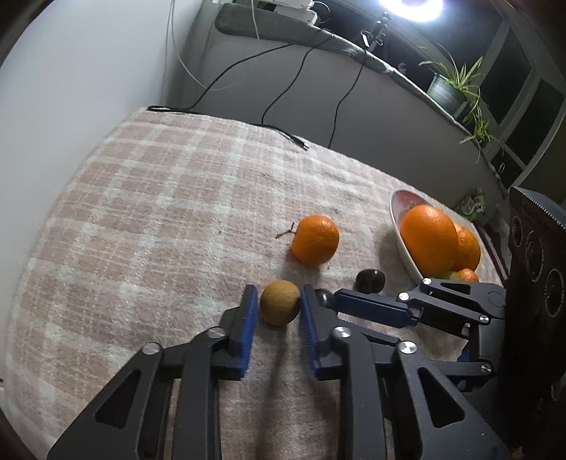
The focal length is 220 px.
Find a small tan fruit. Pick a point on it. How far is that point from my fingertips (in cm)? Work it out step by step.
Where the fingertips would meet: pixel (278, 292), depth ≈ 13.1 cm
Small tan fruit: pixel (279, 307), depth ≈ 11.7 cm
Forward = object depth − fingertip depth = 11.7 − 13.1 = -1.4 cm
Right of the fingertips ≈ 0.1 cm
Down from the fingertips ≈ 0.5 cm
Total distance = √(forward² + right² + down²) = √((-1.4)² + 0.1² + 0.5²) = 1.5 cm
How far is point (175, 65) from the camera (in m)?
0.316
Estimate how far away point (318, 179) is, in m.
0.242
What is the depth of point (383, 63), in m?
0.368
